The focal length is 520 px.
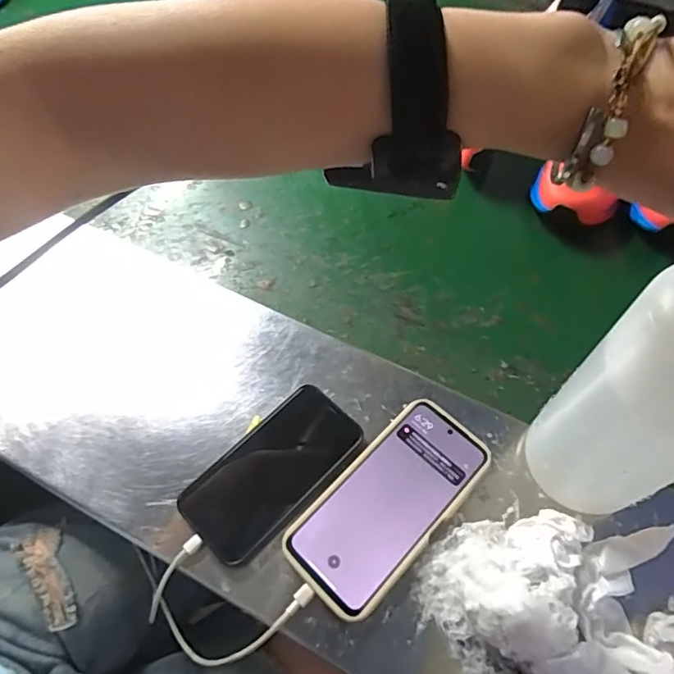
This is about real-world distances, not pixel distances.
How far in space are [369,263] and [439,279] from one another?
0.261 feet

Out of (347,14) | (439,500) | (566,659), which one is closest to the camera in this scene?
(347,14)

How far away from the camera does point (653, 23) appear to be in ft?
0.660

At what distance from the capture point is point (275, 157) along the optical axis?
0.725ft

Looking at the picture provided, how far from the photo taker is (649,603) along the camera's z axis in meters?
0.384

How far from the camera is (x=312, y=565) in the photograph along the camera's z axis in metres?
0.385

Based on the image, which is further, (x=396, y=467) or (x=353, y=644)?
(x=396, y=467)

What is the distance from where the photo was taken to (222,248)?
0.591 metres

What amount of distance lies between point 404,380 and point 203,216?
0.317m

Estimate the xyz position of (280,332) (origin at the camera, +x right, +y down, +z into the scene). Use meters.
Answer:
(-0.055, -0.004, 0.505)

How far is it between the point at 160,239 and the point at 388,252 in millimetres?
260

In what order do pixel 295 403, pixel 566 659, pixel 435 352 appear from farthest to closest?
pixel 435 352
pixel 295 403
pixel 566 659

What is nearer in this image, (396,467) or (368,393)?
(396,467)

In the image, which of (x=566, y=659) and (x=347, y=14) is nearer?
(x=347, y=14)

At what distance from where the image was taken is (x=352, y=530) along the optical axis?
0.398 meters

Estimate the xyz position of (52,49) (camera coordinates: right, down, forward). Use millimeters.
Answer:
(-101, -103, 187)

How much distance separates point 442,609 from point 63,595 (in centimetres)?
30.0

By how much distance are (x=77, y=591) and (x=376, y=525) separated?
0.833 ft

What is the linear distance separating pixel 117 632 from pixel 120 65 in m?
0.446

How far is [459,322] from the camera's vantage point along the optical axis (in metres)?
0.548

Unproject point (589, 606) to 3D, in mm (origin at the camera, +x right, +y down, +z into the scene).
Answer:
(177, 189, 367)

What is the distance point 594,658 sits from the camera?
349 mm

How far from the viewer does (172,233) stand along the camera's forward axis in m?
0.605
